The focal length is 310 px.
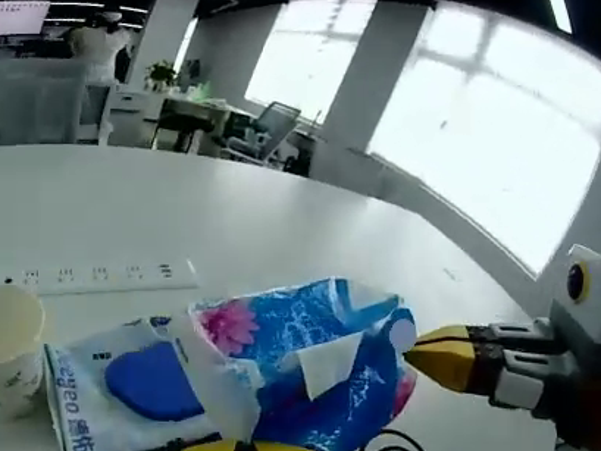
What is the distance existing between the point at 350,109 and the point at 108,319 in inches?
105.56

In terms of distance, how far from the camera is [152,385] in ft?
0.670

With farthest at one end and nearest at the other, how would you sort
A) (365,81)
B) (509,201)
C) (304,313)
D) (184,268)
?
(365,81) > (509,201) > (184,268) > (304,313)

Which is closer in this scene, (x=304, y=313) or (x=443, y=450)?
(x=304, y=313)

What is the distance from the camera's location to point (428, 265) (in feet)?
2.374

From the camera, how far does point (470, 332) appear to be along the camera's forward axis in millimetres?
172

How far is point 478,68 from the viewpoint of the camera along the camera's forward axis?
1.725 m

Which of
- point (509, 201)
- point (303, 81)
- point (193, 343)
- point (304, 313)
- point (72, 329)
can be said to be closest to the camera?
point (193, 343)

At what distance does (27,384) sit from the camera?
13.0 cm

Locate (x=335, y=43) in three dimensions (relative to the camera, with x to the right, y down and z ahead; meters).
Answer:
(0.396, -1.846, 2.724)

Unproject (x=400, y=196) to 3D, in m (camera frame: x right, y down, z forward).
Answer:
(0.717, -0.232, 2.165)

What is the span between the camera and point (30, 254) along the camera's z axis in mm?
281

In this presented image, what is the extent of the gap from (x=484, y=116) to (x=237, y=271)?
2.045m

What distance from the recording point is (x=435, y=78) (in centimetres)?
201.9

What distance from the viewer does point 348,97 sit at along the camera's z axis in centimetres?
261.6

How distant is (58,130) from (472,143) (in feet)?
7.182

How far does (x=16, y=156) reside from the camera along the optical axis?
50.0cm

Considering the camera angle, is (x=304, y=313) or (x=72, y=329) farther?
(x=72, y=329)

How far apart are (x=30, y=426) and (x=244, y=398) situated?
20.4cm

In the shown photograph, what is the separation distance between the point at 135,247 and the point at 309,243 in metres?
0.295

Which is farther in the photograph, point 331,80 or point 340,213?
point 331,80

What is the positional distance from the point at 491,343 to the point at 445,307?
448 mm

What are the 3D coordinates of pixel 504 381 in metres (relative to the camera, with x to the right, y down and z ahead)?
(0.118, 0.077, 0.130)
